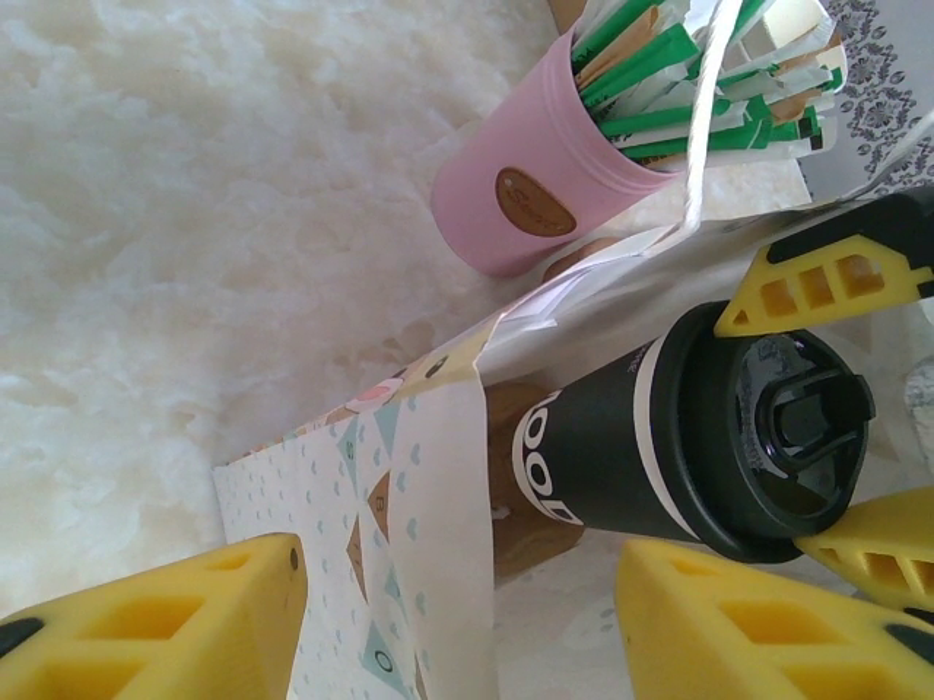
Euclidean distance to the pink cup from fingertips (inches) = 11
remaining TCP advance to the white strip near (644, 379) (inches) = 4
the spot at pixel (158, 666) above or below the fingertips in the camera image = below
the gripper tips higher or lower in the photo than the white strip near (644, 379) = lower
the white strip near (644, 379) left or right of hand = right
